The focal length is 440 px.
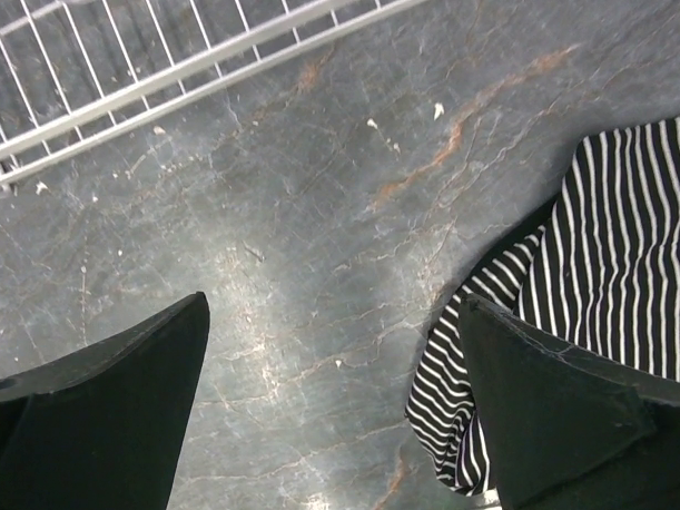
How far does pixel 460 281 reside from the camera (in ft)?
1.079

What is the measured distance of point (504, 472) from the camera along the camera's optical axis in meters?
0.110

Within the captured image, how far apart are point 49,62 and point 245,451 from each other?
13.68 inches

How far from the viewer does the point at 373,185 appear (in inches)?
12.67

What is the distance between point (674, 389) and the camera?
7.5 cm

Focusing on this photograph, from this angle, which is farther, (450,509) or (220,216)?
(450,509)

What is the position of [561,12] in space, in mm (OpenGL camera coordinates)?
(149, 162, -291)

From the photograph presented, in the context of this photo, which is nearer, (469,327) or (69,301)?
(469,327)

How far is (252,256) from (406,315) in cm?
12.9

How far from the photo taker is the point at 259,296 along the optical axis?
0.345 meters

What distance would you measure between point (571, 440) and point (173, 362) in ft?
0.313

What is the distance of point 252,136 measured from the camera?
1.061 ft

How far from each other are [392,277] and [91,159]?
252mm

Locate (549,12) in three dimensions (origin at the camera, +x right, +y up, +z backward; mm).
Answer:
(141, 163, -292)

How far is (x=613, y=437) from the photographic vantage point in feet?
0.221

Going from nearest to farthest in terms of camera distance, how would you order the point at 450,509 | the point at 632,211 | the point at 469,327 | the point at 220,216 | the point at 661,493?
the point at 661,493
the point at 469,327
the point at 632,211
the point at 220,216
the point at 450,509

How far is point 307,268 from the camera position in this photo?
337 mm

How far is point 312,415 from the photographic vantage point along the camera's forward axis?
1.178 ft

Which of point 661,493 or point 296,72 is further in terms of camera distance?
point 296,72

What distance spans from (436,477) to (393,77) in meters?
0.318

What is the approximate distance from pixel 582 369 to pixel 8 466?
98mm

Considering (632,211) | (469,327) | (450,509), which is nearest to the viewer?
(469,327)

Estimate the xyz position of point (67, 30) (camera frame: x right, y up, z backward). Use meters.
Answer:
(-0.203, 0.167, -0.321)
